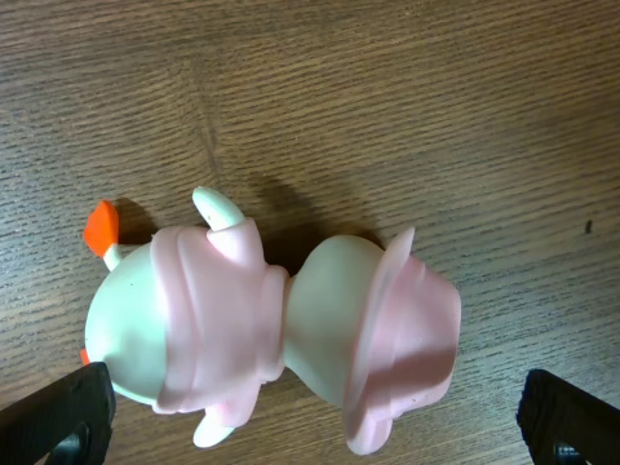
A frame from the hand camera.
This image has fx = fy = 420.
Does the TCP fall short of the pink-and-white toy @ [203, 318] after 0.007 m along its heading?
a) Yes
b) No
a)
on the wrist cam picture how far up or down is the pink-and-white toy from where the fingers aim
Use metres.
up: 0.006 m
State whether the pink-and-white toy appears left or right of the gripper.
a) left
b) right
a)
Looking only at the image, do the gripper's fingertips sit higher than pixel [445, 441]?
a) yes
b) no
a)
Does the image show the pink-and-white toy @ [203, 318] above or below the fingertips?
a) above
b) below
a)
